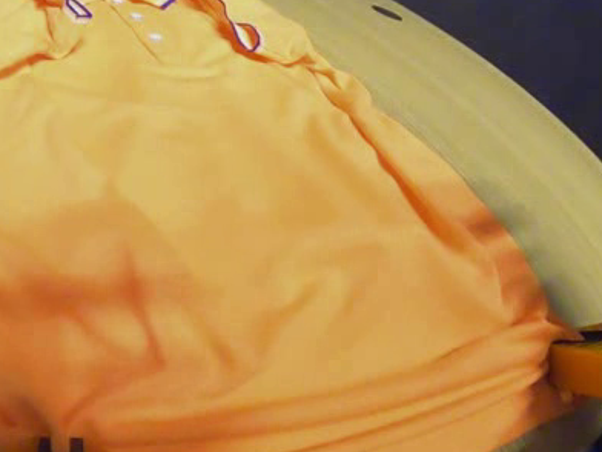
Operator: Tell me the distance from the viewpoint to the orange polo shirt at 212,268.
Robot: roughly 203 mm
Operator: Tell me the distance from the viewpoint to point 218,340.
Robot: roughly 179 mm
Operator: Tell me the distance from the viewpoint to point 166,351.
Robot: roughly 166 mm
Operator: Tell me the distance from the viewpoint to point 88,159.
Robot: roughly 223 mm
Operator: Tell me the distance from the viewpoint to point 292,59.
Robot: roughly 403 mm
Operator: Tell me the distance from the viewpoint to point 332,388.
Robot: roughly 186 mm
